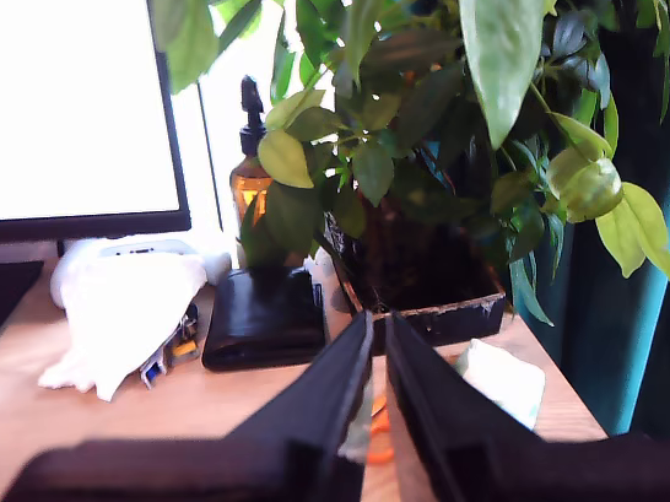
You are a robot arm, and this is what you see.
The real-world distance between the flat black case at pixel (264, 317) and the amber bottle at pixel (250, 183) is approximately 11.7 cm.
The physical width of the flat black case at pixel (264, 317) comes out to 9.1 cm.
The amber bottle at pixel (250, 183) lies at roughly 48.9 cm from the camera.
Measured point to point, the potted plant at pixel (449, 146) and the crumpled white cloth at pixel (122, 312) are 28.2 cm apart.
